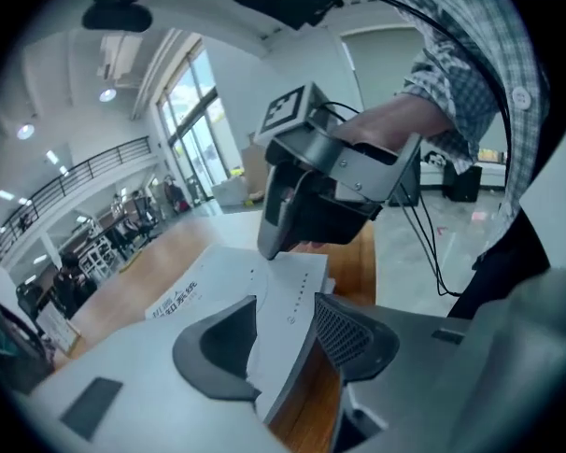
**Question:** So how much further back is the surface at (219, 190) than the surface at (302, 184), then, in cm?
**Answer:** 276.6 cm

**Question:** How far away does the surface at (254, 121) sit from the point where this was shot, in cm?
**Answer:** 221.5 cm

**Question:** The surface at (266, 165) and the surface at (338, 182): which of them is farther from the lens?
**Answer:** The surface at (266, 165)

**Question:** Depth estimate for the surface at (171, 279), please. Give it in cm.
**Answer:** 25.0 cm

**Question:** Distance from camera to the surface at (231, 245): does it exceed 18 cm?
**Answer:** Yes

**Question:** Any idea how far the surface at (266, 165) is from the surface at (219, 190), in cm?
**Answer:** 125.6 cm

